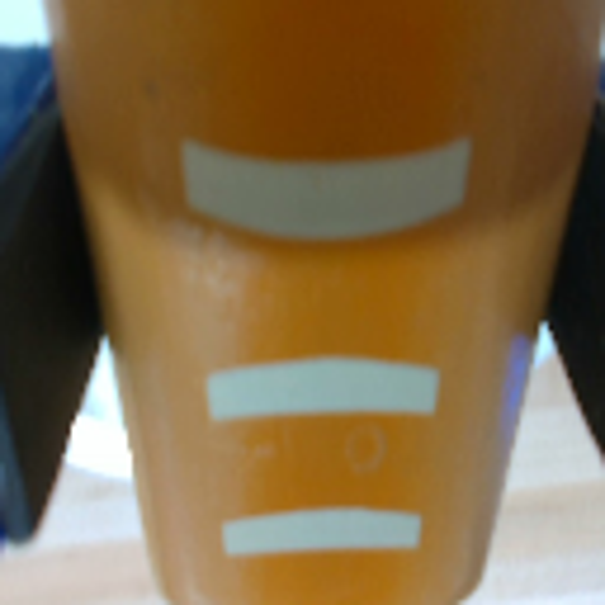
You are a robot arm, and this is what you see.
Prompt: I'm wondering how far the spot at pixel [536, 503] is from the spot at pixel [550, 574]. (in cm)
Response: 2.5 cm

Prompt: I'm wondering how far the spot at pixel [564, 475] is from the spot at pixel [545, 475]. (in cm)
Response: 0.9 cm

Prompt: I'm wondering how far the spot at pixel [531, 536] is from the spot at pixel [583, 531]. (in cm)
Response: 2.4 cm

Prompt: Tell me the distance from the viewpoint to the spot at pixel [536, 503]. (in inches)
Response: 10.9 in

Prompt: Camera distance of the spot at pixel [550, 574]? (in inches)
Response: 10.8 in

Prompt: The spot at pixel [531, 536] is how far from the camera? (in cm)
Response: 27.7 cm

